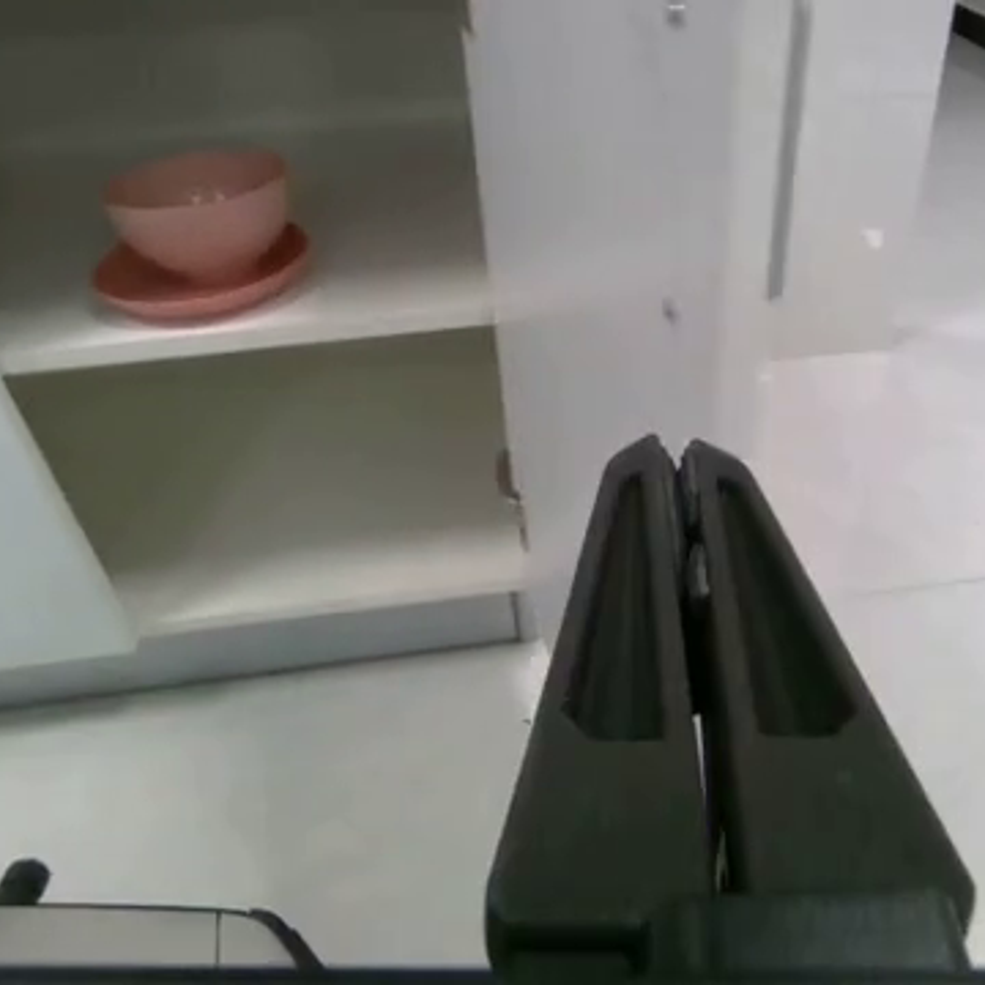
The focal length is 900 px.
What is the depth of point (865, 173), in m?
1.29
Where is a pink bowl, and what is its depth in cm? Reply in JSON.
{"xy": [171, 228], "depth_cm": 65.2}
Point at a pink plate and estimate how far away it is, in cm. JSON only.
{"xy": [140, 288], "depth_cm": 68.0}
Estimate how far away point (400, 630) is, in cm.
90.7
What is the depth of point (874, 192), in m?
1.31
